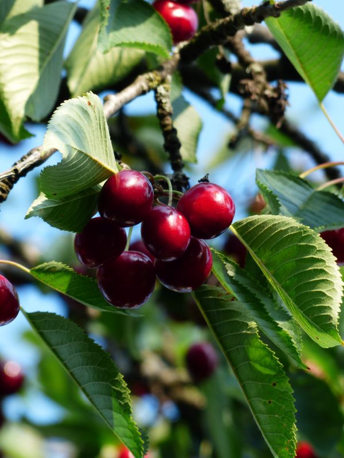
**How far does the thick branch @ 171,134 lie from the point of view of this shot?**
I'd estimate 42.0 centimeters.

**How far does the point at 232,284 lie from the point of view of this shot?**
I'd estimate 35.2 centimeters.

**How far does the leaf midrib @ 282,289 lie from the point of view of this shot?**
I'd estimate 34.2 centimeters.

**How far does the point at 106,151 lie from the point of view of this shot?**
I'd estimate 32.4 centimeters.

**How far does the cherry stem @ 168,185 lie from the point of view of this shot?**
I'd estimate 36.5 centimeters.

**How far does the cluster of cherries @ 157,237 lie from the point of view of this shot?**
I'd estimate 32.7 centimeters.

